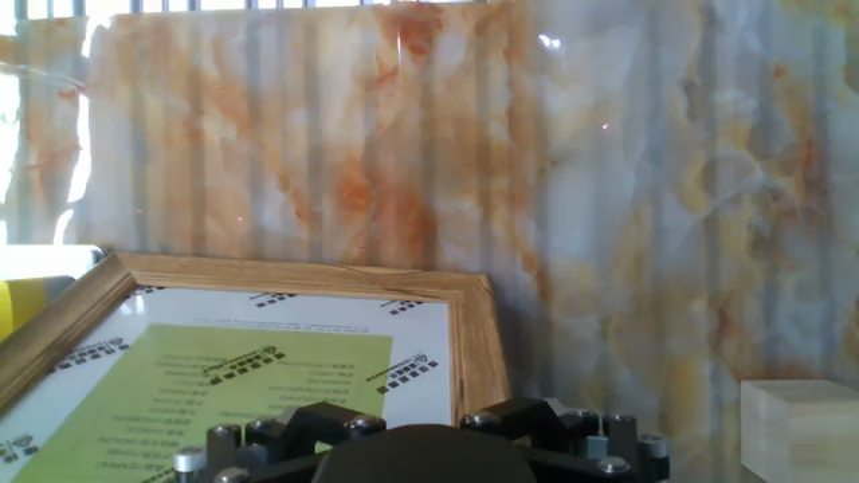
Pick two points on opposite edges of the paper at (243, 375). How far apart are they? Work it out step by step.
Real size ≈ 16.3 cm
Endpoints: (60, 426), (387, 336)
Size in the image = √((387 - 60)² + (426 - 336)²) = 339 px
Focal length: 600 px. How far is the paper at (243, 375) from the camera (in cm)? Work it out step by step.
Depth = focal length · real size / size in the image = 600 · 16.3 / 339 = 28.8 cm
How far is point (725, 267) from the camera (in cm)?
42.6
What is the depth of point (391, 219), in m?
0.423
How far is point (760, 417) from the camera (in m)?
0.401
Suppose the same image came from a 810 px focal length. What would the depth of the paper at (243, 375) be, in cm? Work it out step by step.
Depth = focal length · real size / size in the image = 810 · 16.3 / 339 = 38.9 cm
